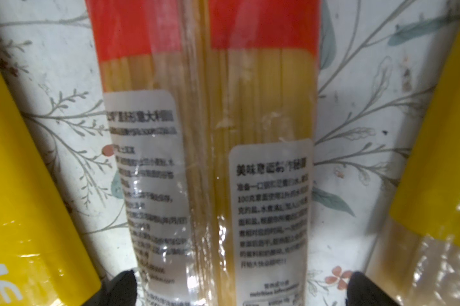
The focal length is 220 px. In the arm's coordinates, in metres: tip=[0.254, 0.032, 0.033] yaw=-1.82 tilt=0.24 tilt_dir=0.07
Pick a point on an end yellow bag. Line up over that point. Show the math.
End yellow bag: pixel (20, 274)
Where the gripper would land: (238, 283)
Error right in the image ≈ -0.105 m
Error up in the image ≈ -0.003 m
Image right, in the arm's axes = (cos(yaw), sin(yaw)) = (cos(-1.82), sin(-1.82)) = (-0.247, -0.969)
Image up, in the arm's axes = (-sin(yaw), cos(yaw)) = (0.969, -0.247)
Move = error right × image right + error up × image up = -0.105 × (-0.247, -0.969) + (-0.003) × (0.969, -0.247) = (0.023, 0.102) m
New position = tip + move = (0.254, 0.032) + (0.023, 0.102) = (0.277, 0.134) m
Length of the move = √(0.023² + 0.102²) = 0.105 m
Lined up to begin with (within 0.02 m)? 0.105 ≥ 0.02, so no
